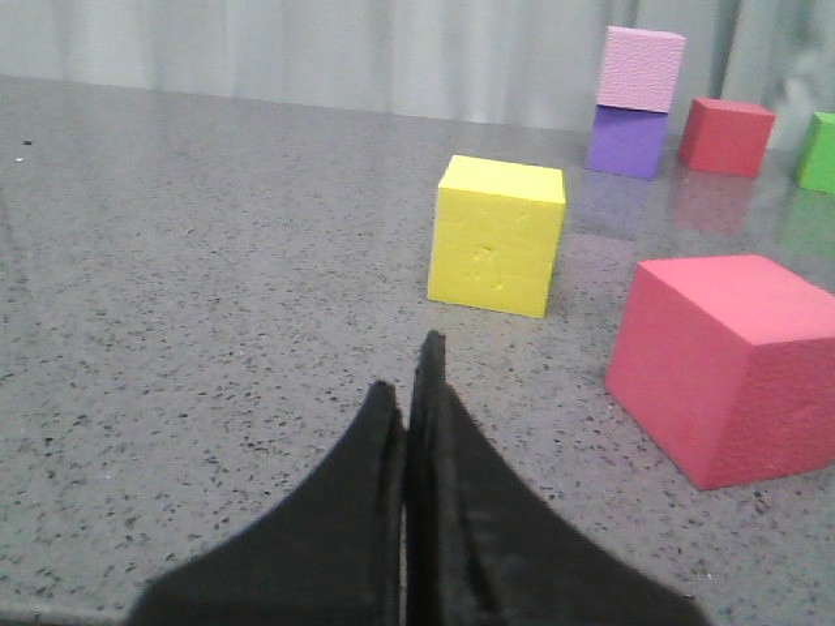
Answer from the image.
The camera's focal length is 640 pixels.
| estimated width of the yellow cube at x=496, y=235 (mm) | 60 |
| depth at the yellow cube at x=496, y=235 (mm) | 309 |
